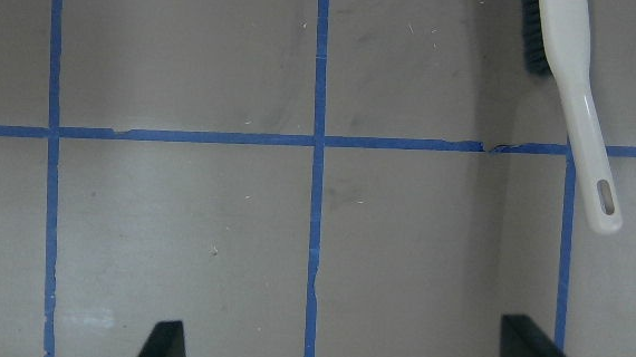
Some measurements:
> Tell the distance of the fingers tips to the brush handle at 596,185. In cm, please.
32.9 centimeters
